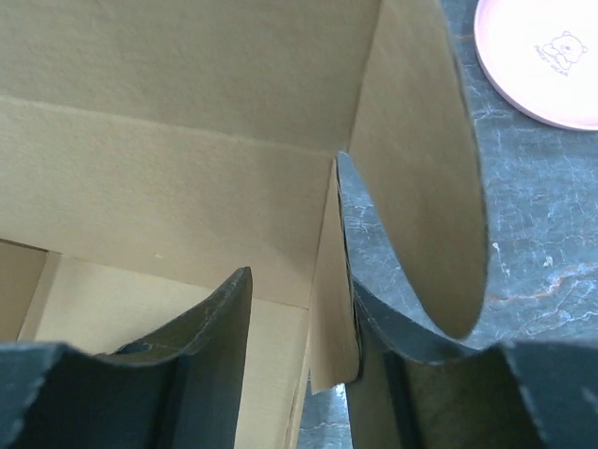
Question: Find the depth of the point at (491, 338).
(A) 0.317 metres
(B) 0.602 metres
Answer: A

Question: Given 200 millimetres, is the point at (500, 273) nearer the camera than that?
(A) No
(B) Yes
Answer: A

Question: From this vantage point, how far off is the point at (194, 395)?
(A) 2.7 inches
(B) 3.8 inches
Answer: A

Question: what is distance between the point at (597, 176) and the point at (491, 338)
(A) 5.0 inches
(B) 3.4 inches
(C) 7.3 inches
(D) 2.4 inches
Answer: C

